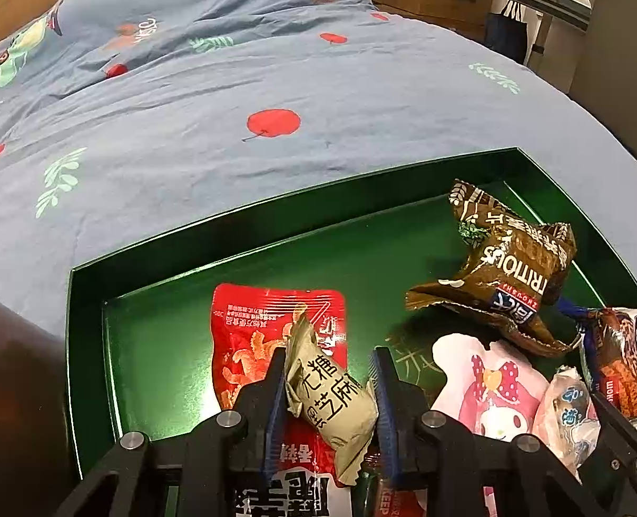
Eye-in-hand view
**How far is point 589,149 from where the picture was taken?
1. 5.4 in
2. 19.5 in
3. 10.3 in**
3.

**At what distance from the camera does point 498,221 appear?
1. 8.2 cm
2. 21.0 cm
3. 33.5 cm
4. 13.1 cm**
4.

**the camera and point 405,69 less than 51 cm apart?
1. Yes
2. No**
1.

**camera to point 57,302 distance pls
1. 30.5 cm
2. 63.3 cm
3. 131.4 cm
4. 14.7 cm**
4.

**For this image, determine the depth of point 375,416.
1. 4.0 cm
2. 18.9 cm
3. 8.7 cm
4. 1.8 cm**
3.

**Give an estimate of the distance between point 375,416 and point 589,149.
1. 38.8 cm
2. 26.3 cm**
1.

